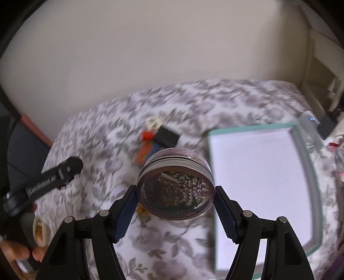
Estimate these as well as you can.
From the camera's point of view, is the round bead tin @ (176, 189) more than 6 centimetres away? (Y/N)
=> Y
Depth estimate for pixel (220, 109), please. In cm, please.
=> 32.8 centimetres
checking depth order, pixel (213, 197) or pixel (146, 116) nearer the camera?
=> pixel (213, 197)
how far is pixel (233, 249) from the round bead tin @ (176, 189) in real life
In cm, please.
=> 18.1 centimetres
